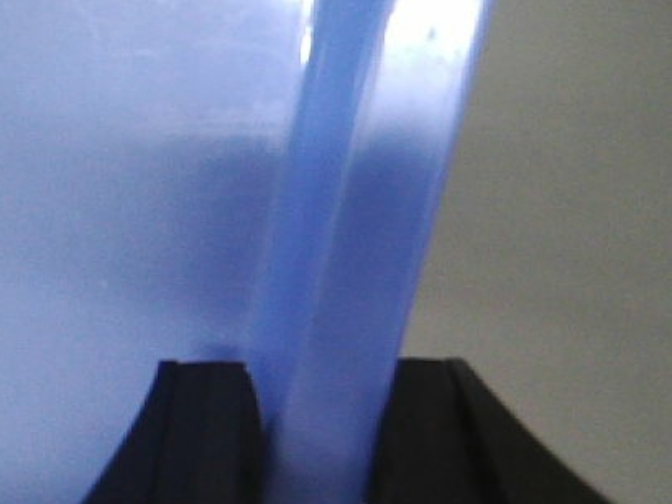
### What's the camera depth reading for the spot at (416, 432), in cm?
Somewhere near 9.5 cm.

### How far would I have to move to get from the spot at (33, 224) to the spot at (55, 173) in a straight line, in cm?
Just about 1.0 cm.

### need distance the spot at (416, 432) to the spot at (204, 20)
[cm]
Close to 7.7 cm.

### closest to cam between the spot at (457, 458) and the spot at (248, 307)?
The spot at (457, 458) is closest.

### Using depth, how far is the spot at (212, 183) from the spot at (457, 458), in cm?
About 7.1 cm.

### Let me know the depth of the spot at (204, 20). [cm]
Roughly 13.4 cm from the viewpoint.

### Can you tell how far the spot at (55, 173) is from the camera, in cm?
14.1 cm.

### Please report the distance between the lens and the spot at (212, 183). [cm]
14.2 cm, roughly.

